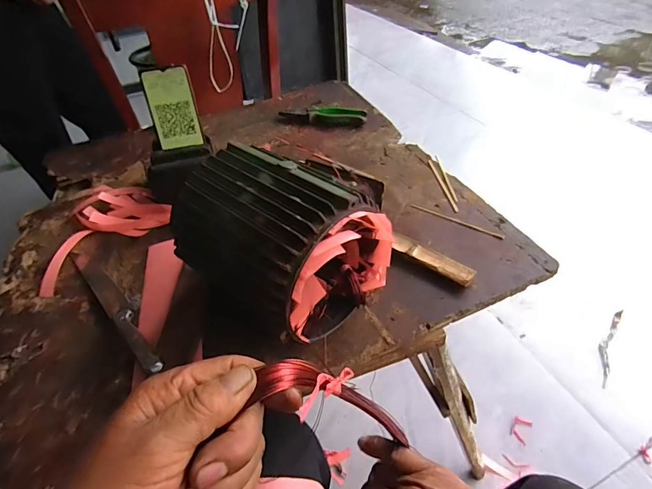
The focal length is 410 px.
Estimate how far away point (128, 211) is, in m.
0.688
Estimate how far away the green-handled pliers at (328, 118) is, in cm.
89.2
